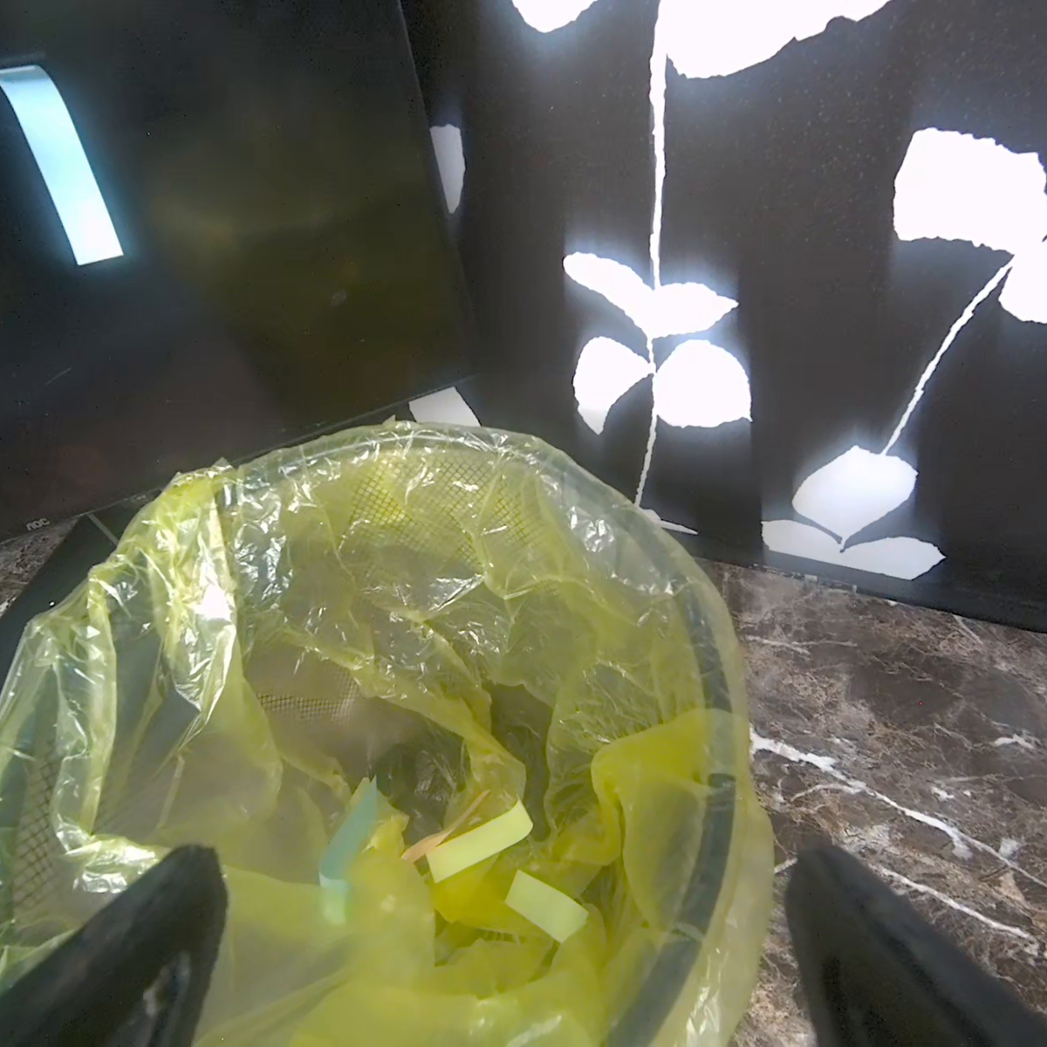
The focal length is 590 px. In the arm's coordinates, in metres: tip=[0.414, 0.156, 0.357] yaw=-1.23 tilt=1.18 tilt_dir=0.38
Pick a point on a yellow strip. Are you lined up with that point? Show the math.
Yellow strip: at (502, 831)
Going straight down, the gripper lands at: (564, 1028)
Offset right in the picture ~ -0.031 m
Offset up in the picture ~ 0.089 m
Picture right, in the arm's axes = (cos(yaw), sin(yaw)) = (cos(-1.23), sin(-1.23)) = (0.334, -0.942)
Picture up, in the arm's axes = (-sin(yaw), cos(yaw)) = (0.942, 0.334)
Move = offset right * picture right + offset up * picture up = -0.031 * (0.334, -0.942) + 0.089 * (0.942, 0.334) = (0.073, 0.059) m
Target = tip + move = (0.414, 0.156) + (0.073, 0.059) = (0.487, 0.215) m
Length of the move = sqrt(0.073**2 + 0.059**2) = 0.094 m
Lined up (within 0.02 m)? 0.094 >= 0.02, so no
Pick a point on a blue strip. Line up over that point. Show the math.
Blue strip: at (44, 118)
Going straight down, the gripper lands at: (564, 1028)
Offset right in the picture ~ -0.186 m
Offset up in the picture ~ 0.257 m
Picture right, in the arm's axes = (cos(yaw), sin(yaw)) = (cos(-1.23), sin(-1.23)) = (0.334, -0.942)
Picture up, in the arm's axes = (-sin(yaw), cos(yaw)) = (0.942, 0.334)
Move = offset right * picture right + offset up * picture up = -0.186 * (0.334, -0.942) + 0.257 * (0.942, 0.334) = (0.180, 0.261) m
Target = tip + move = (0.414, 0.156) + (0.180, 0.261) = (0.594, 0.417) m
Length of the move = sqrt(0.180**2 + 0.261**2) = 0.317 m
Lined up already (within 0.02 m)? 0.317 >= 0.02, so no
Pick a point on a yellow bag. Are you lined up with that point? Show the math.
Yellow bag: at (398, 608)
Going straight down, the gripper lands at: (564, 1028)
Offset right in the picture ~ -0.077 m
Offset up in the picture ~ 0.164 m
Picture right, in the arm's axes = (cos(yaw), sin(yaw)) = (cos(-1.23), sin(-1.23)) = (0.334, -0.942)
Picture up, in the arm's axes = (-sin(yaw), cos(yaw)) = (0.942, 0.334)
Move = offset right * picture right + offset up * picture up = -0.077 * (0.334, -0.942) + 0.164 * (0.942, 0.334) = (0.129, 0.127) m
Target = tip + move = (0.414, 0.156) + (0.129, 0.127) = (0.543, 0.283) m
Length of the move = sqrt(0.129**2 + 0.127**2) = 0.181 m
Lined up (within 0.02 m)? 0.181 >= 0.02, so no
